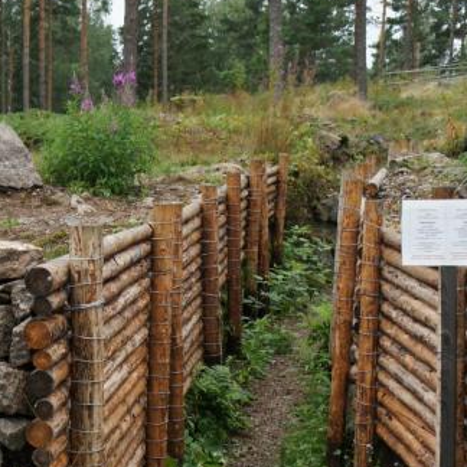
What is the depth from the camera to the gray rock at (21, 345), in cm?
473.0
